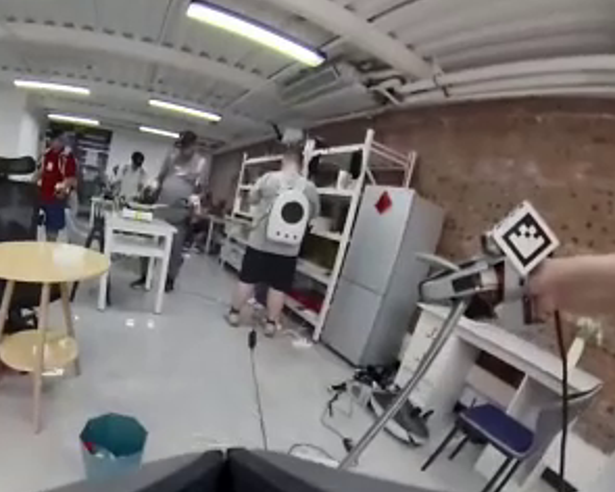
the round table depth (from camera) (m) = 0.9
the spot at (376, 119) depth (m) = 3.6
